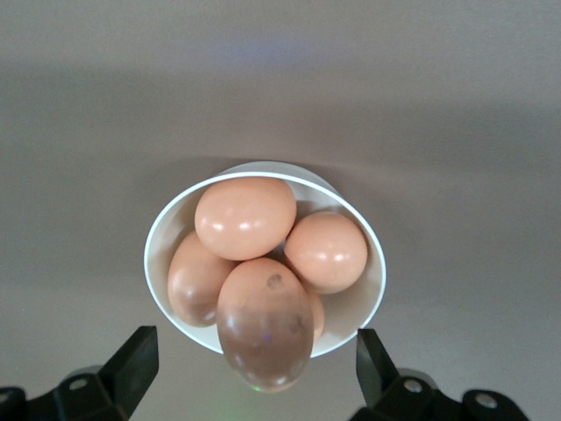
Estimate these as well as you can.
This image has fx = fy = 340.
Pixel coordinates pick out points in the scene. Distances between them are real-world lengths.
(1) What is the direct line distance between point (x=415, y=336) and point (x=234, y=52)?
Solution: 8.6 inches
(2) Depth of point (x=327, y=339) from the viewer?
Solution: 7.4 inches
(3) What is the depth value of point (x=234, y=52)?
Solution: 6.3 inches
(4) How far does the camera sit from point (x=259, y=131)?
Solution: 7.0 inches
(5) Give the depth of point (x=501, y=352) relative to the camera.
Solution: 9.6 inches
